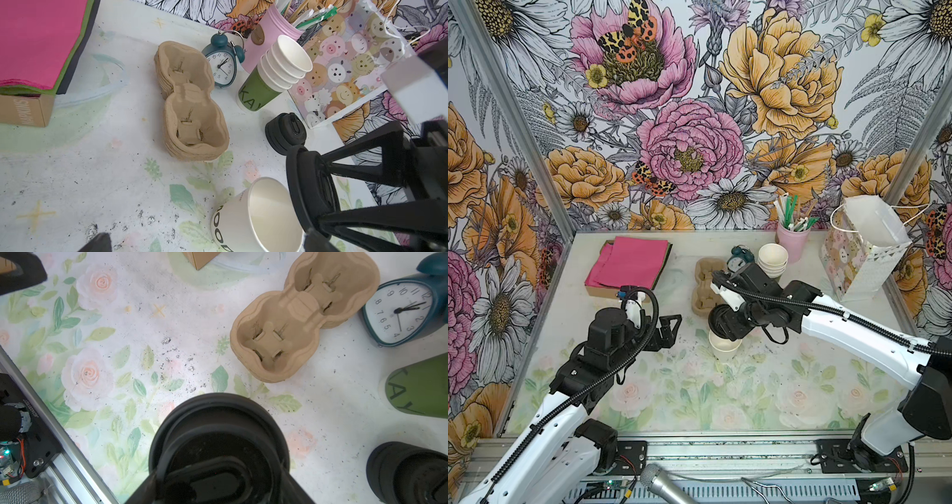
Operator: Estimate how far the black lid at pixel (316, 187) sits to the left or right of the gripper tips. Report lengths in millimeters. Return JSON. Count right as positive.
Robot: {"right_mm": 94}
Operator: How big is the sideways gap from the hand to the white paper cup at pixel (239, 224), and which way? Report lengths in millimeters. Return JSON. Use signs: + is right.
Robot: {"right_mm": 39}
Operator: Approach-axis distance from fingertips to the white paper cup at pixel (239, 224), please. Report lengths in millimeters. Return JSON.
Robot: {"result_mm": 106}
